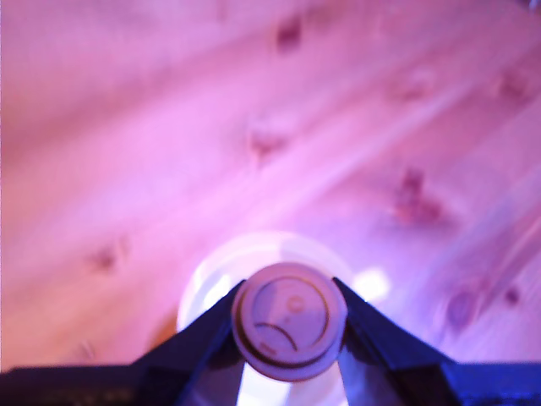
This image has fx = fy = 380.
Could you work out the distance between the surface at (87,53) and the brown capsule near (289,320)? 33.6 cm
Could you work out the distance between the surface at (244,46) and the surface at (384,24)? 15.8 cm
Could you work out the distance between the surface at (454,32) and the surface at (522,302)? 29.9 cm
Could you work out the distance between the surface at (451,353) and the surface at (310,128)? 19.8 cm
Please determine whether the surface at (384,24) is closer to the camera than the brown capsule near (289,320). no
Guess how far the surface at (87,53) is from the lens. 33.7 cm
